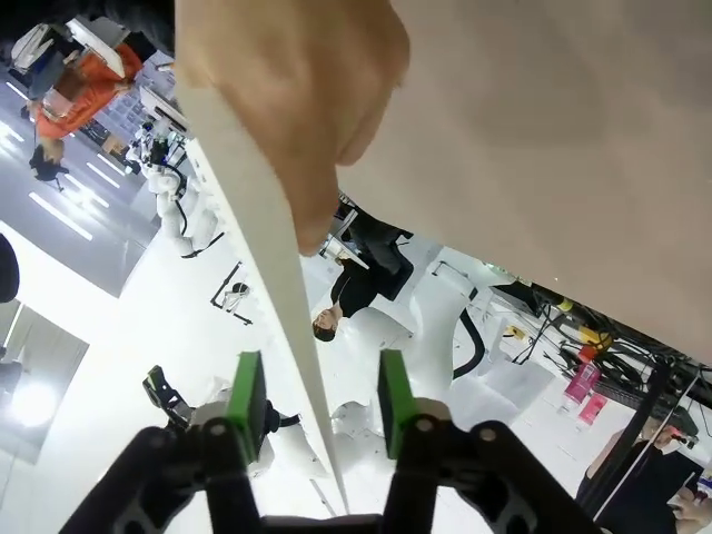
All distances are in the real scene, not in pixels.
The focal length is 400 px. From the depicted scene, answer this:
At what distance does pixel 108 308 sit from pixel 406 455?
4.14 metres

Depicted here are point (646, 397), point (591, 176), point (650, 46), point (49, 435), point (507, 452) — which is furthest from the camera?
point (49, 435)

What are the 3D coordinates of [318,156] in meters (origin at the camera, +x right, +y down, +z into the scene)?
(-0.011, -0.034, 0.110)

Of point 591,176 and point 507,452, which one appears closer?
point 507,452

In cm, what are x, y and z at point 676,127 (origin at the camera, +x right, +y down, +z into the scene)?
(15.2, -7.1, 13.9)

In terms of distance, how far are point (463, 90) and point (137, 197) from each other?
4.53m

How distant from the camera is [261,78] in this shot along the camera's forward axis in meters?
0.09

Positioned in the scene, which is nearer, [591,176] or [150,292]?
[591,176]

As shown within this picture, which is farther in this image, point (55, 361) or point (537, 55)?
point (55, 361)

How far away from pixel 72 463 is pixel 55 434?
1.135ft

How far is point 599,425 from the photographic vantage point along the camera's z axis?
165.1 cm

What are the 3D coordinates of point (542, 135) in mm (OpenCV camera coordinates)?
(120, -91, 232)

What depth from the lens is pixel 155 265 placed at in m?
3.11

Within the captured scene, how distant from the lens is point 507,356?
1.18 m

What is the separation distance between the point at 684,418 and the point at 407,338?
2.257ft

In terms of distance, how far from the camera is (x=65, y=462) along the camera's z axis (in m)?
3.00

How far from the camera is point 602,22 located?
12.4 cm

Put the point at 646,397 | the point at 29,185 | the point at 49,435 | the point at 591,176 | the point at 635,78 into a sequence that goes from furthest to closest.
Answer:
1. the point at 29,185
2. the point at 49,435
3. the point at 646,397
4. the point at 591,176
5. the point at 635,78

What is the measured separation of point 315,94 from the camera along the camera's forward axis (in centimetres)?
9.9

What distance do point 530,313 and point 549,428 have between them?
3.418 feet

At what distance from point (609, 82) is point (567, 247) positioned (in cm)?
21.7

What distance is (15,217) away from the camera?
10.448 ft

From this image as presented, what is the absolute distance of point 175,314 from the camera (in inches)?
121.67
